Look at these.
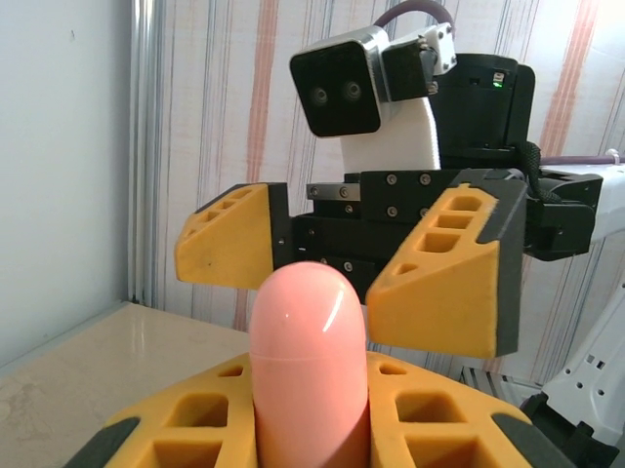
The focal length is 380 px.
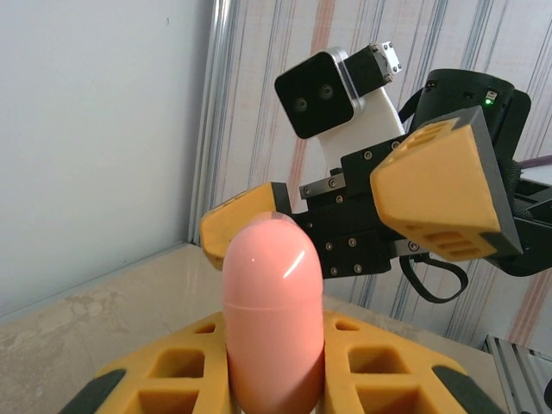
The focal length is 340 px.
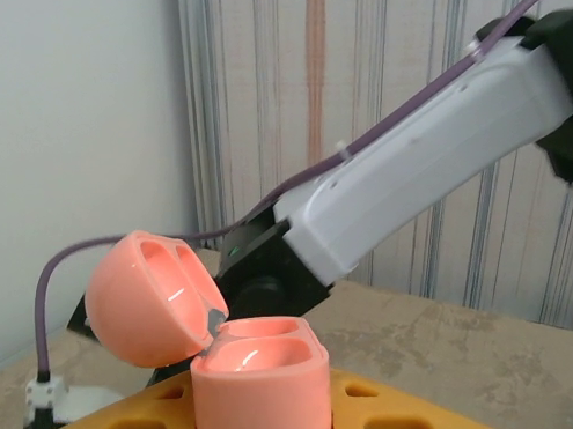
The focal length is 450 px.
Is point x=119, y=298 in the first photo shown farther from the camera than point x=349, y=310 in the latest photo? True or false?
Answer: true
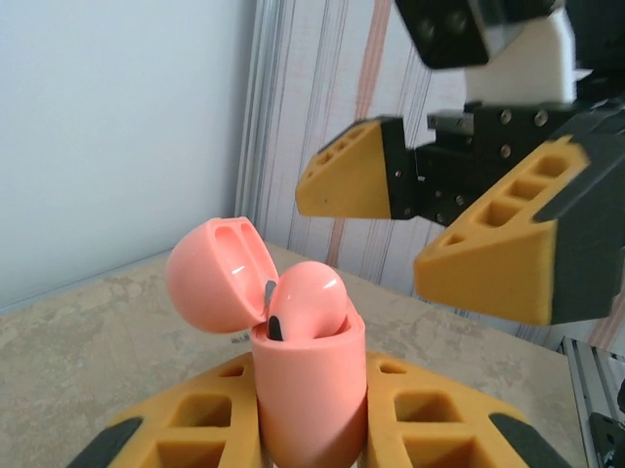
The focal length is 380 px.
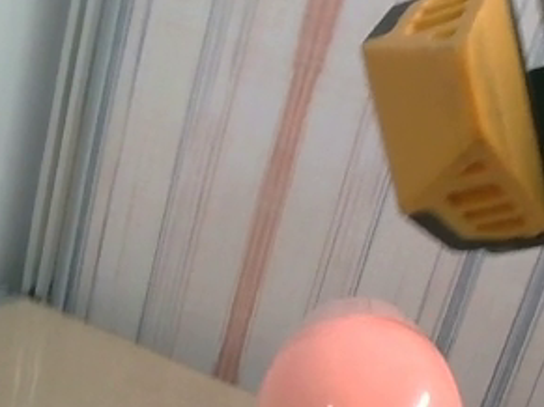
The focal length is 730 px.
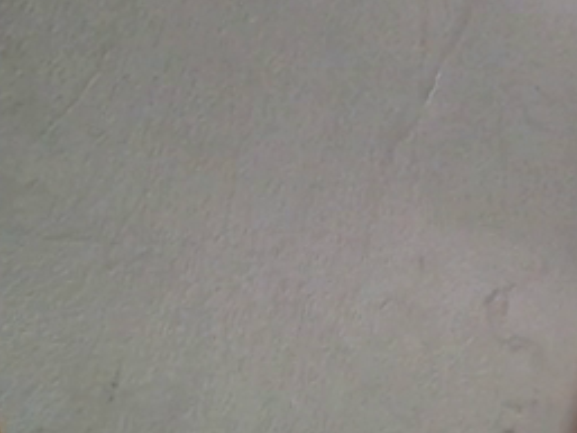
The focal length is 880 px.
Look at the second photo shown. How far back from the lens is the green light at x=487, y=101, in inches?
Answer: 8.5 inches
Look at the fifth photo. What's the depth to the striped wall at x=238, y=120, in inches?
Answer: 32.2 inches
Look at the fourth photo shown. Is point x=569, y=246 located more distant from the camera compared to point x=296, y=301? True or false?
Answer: true
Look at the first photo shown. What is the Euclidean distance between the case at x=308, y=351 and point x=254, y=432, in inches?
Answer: 0.7 inches
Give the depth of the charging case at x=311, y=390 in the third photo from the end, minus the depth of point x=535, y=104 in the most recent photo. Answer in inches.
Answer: -7.3 inches
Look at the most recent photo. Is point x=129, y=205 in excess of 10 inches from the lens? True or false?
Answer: false
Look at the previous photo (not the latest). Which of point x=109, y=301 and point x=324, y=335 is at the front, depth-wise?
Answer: point x=324, y=335
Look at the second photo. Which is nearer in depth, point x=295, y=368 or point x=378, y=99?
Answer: point x=295, y=368
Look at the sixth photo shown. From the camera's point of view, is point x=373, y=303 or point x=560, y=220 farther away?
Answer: point x=560, y=220
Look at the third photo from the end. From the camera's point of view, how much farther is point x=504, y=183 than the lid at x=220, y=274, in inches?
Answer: 2.3 inches
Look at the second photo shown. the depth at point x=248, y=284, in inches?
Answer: 2.5 inches
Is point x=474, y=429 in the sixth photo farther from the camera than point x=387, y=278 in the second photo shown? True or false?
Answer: false
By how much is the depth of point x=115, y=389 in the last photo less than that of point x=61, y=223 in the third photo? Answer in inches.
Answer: 22.4 inches
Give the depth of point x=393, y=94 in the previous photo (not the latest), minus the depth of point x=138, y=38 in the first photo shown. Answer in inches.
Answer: -24.3 inches
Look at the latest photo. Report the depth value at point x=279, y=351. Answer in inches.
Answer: 7.9 inches
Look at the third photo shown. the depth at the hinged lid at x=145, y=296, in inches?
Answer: 2.4 inches
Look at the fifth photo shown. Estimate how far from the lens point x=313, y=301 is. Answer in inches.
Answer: 31.6 inches
